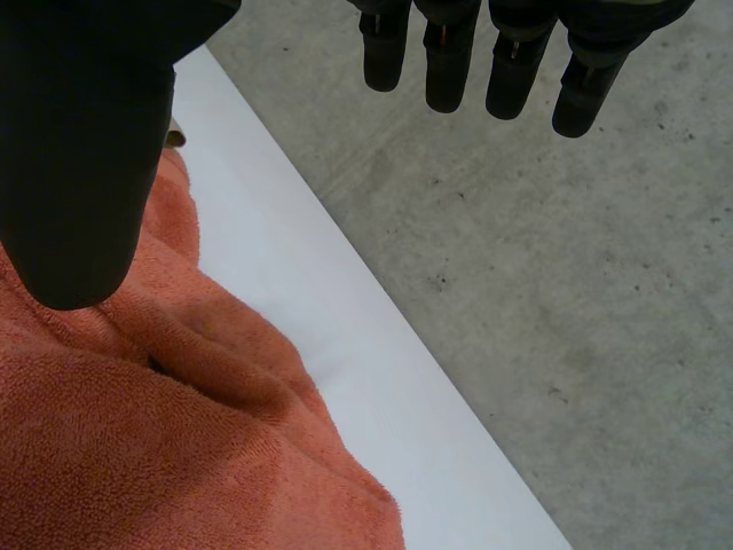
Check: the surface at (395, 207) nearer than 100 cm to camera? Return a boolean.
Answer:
True
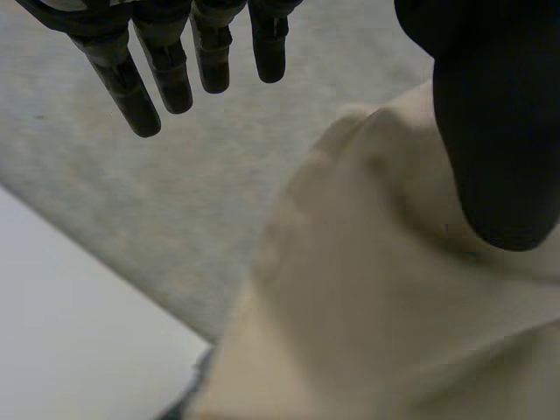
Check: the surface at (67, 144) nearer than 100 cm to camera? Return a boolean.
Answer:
True
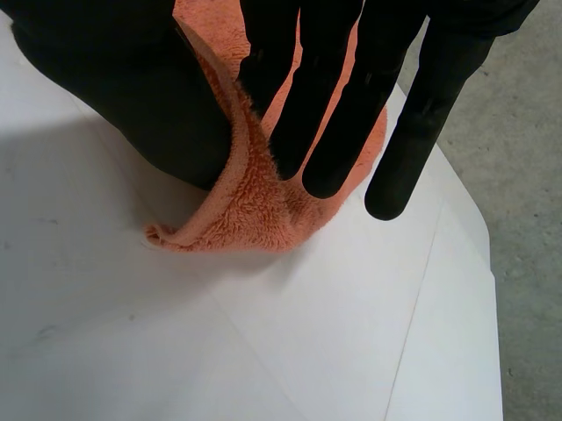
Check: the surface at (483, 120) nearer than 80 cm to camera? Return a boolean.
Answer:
True
